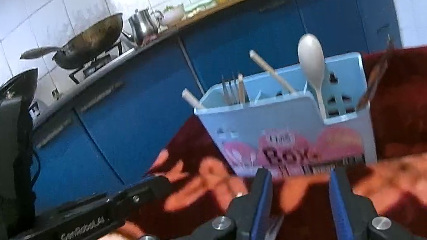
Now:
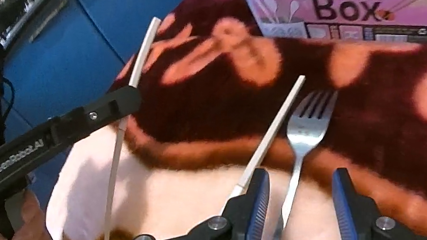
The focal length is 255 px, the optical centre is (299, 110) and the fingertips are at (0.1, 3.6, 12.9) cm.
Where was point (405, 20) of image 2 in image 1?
[330, 156]
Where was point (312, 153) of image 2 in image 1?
out of view
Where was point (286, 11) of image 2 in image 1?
[248, 160]
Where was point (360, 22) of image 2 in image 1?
[299, 163]
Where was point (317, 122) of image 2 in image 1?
[269, 237]
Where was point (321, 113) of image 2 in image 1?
[272, 231]
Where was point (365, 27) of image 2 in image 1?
[303, 165]
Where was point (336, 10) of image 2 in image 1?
[281, 157]
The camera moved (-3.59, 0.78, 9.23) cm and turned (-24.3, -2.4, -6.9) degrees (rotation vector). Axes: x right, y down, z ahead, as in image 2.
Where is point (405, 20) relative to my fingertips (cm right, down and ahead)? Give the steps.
Match in image 1: (330, 156)
Lens distortion: too large to triangulate
Depth by eye ≈ 17.5 cm
Right of the camera ≈ 8.2 cm
Down from the camera ≈ -6.9 cm
Offset = (right, down, depth) - fingertips = (8.2, -6.9, 17.5) - (0.1, 3.6, 12.9) = (8.1, -10.5, 4.6) cm
Between the fingers? no
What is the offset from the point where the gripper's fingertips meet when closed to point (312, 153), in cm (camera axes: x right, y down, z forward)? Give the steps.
Match in image 1: out of view, so can't triangulate
Depth by eye ≈ 14.8 cm
Right of the camera = (x - centre x) * depth / focal length = (312 - 299) * 14.8 / 255 = 0.8 cm
Down from the camera = (y - centre y) * depth / focal length = (153 - 110) * 14.8 / 255 = 2.5 cm
Offset = (right, down, depth) - fingertips = (0.8, 2.5, 14.8) - (0.1, 3.6, 12.9) = (0.7, -1.1, 1.9) cm
Between the fingers? no
